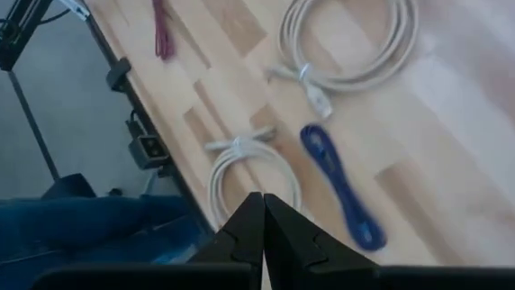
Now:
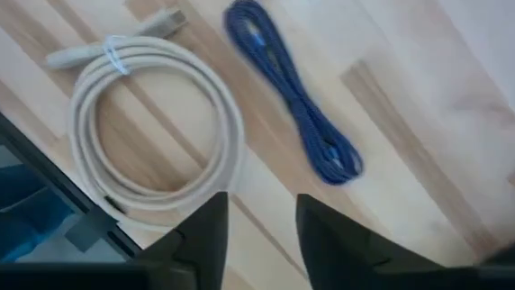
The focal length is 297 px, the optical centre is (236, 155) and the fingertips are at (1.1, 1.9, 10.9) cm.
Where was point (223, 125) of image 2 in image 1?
[290, 192]
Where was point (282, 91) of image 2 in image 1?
[331, 180]
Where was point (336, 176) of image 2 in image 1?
[366, 243]
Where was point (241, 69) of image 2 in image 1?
[308, 163]
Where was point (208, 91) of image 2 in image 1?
[283, 172]
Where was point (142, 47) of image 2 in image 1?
[252, 145]
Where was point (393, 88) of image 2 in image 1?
[416, 188]
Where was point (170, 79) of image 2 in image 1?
[263, 164]
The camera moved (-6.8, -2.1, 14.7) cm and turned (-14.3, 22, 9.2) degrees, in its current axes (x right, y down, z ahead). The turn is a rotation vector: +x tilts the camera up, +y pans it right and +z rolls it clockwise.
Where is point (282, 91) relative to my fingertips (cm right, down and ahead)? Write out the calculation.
Match in image 1: (331, 180)
Lens distortion: small
With the camera's turn undone = (331, 180) rotated by (14.3, -22, -9.2) degrees = (211, 99)
Shift in x = 211 - 282 = -71 px
Pixels from centre = 211 - 236 = -25 px
Depth = (focal length × move right - pixels from centre × move ahead) / shift = (297 × (-6.8) - (-25) × 14.7) / (-71) = (-2019.6 - (-367.5)) / (-71) = -1652.1 / (-71) = 23.3 cm
Right of the camera = (x - centre x) × depth / focal length = (282 - 236) × 23.3 / 297 = 3.6 cm
Down from the camera = (y - centre y) × depth / focal length = (91 - 155) × 23.3 / 297 = -5.0 cm
Offset = (right, down, depth) - fingertips = (3.6, -5.0, 23.3) - (1.1, 1.9, 10.9) = (2.5, -6.9, 12.4) cm
Between the fingers? no
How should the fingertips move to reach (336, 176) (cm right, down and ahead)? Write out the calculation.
Match in image 1: (366, 243)
Lens distortion: small
With the camera's turn undone = (366, 243) rotated by (14.3, -22, -9.2) degrees = (247, 151)
Shift in x = 247 - 336 = -89 px
Pixels from centre = 247 - 236 = 11 px
Depth = (focal length × move right - pixels from centre × move ahead) / shift = (297 × (-6.8) - 11 × 14.7) / (-89) = (-2019.6 - 161.7) / (-89) = -2181.3 / (-89) = 24.5 cm
Right of the camera = (x - centre x) × depth / focal length = (336 - 236) × 24.5 / 297 = 8.2 cm
Down from the camera = (y - centre y) × depth / focal length = (176 - 155) × 24.5 / 297 = 1.7 cm
Offset = (right, down, depth) - fingertips = (8.2, 1.7, 24.5) - (1.1, 1.9, 10.9) = (7.1, -0.2, 13.6) cm
Between the fingers? no
